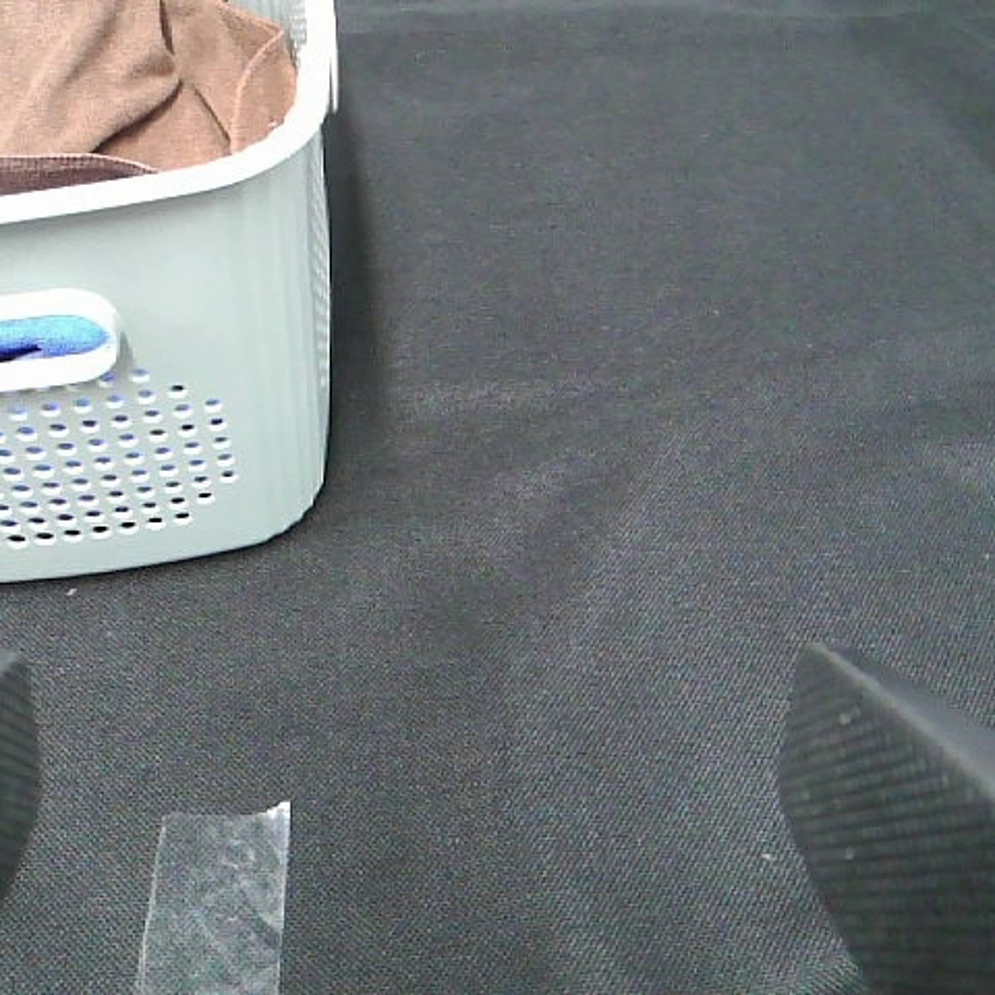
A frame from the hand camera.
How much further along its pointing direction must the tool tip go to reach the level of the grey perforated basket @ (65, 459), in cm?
22.8cm
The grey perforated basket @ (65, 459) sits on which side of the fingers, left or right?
left
